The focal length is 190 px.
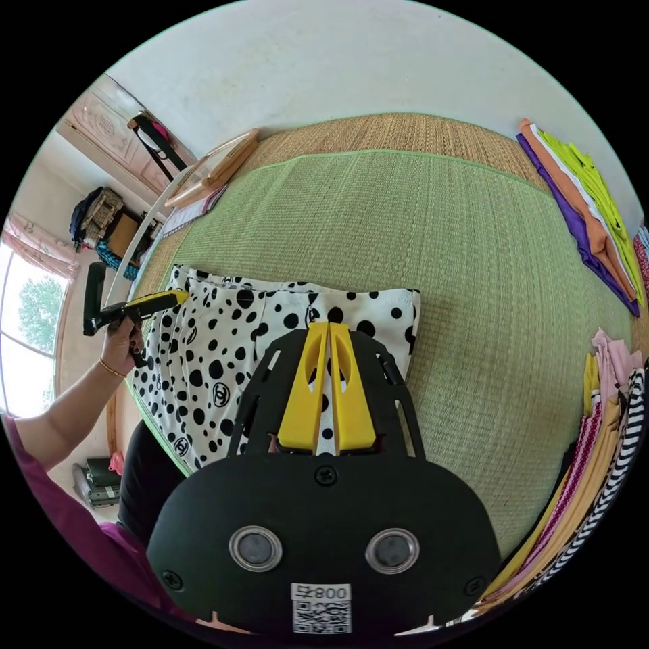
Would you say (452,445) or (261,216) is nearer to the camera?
(452,445)

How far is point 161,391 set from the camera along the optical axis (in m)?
0.282

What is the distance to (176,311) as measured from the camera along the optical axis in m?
0.324

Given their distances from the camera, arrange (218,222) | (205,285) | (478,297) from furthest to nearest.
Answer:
(218,222) → (205,285) → (478,297)

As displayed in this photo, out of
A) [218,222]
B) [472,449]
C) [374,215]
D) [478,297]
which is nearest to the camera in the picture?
[472,449]

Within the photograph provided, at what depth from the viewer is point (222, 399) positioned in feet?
0.794

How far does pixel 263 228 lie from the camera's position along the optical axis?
31.7 cm

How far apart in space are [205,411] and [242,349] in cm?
12.4

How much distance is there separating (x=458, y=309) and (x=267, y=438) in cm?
22.0

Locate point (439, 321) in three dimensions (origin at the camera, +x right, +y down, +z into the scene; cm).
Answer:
(12.3, -1.0, 18.9)

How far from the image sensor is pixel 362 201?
0.260 metres

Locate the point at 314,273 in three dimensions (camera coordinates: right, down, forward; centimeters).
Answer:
(-1.9, -7.9, 25.6)

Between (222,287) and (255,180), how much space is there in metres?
0.334

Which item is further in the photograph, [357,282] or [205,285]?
[205,285]

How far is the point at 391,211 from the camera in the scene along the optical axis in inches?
9.53

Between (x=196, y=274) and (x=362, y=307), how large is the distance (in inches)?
13.74

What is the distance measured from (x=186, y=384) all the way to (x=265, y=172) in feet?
1.732

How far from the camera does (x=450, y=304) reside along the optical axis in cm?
18.9

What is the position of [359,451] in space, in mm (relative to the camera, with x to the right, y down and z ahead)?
(11, 43, 59)

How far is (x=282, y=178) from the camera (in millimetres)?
345

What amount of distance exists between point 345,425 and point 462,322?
188 millimetres

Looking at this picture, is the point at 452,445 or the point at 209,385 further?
the point at 209,385

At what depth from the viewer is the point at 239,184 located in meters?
0.413
